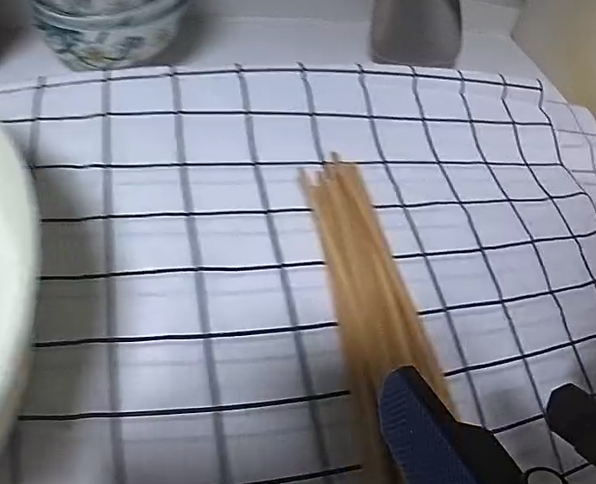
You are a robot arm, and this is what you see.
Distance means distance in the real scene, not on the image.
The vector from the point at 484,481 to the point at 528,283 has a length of 29.3 cm.
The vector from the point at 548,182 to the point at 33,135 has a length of 39.7 cm.
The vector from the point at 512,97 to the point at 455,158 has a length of 10.7 cm.
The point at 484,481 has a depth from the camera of 7.7 cm.
